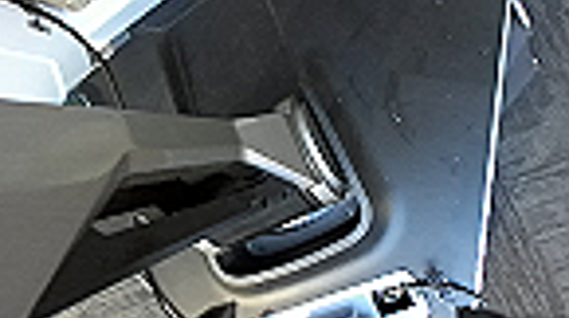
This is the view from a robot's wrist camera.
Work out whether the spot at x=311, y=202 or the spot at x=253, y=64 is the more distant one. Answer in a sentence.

When the spot at x=311, y=202 and the spot at x=253, y=64 are compared by camera distance, the farther is the spot at x=253, y=64.

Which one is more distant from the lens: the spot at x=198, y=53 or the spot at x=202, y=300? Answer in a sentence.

Of the spot at x=198, y=53 and the spot at x=202, y=300, the more remote from the camera is the spot at x=198, y=53.

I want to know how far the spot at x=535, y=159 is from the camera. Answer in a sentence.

From the viewpoint of this photo, the spot at x=535, y=159 is 23.7 in away.

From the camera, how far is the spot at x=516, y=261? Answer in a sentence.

The estimated depth of the spot at x=516, y=261 from the camera is 24.6 in.

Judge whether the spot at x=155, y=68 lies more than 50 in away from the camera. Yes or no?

No.

